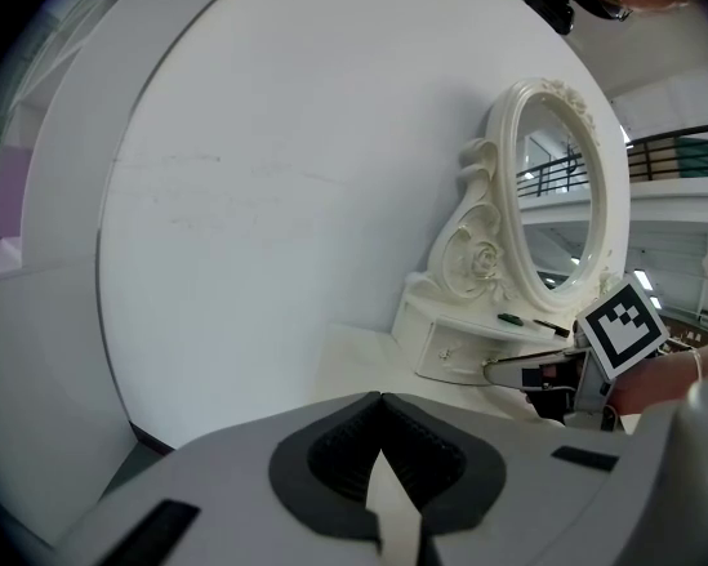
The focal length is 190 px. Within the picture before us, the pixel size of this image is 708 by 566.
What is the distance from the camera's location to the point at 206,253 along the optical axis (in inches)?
13.70

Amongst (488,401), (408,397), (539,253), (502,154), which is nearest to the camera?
(408,397)

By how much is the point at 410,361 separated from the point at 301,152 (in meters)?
0.404

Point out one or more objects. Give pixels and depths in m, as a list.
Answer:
- drawer [454, 355]: 0.213 m

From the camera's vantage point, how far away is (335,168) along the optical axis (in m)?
0.335

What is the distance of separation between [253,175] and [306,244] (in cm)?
17.0

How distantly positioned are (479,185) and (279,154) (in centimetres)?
37.3

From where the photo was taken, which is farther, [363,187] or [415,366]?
[363,187]

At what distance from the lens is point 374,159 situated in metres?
0.335

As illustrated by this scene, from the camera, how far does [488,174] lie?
28.5 cm

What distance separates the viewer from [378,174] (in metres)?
0.339

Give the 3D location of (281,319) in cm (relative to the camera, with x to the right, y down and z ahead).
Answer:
(-14.2, 6.9, 36.9)

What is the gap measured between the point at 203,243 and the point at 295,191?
0.696 feet

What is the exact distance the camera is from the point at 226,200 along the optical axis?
0.336 meters

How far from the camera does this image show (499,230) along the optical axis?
30.9cm

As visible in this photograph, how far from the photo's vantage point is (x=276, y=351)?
37.7 centimetres

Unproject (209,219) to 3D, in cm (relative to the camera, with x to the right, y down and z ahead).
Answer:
(-28.5, -12.7, 33.9)

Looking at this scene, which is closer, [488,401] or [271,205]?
[488,401]
